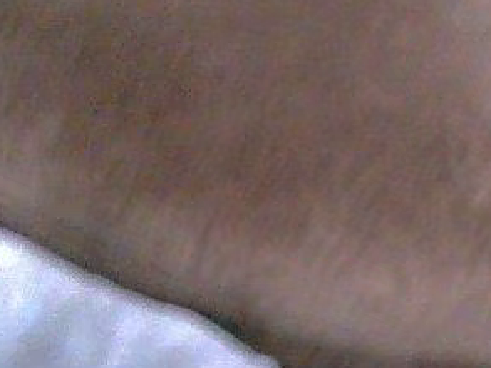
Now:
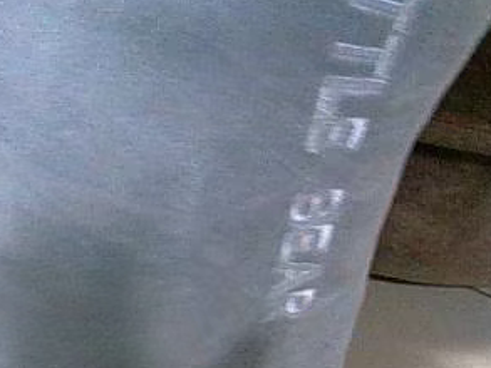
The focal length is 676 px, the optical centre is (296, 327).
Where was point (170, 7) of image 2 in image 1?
out of view
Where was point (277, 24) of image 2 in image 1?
out of view
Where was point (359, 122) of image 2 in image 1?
out of view
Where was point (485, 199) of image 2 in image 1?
out of view
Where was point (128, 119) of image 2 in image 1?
out of view
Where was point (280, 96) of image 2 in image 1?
out of view
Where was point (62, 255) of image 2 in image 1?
out of view
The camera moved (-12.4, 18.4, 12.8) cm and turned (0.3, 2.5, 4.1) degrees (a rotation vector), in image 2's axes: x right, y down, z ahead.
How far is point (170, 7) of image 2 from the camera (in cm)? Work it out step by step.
In image 1: out of view, so can't triangulate
Depth by eye ≈ 19.4 cm
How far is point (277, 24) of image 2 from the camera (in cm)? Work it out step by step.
In image 1: out of view, so can't triangulate
Depth by eye ≈ 19.7 cm
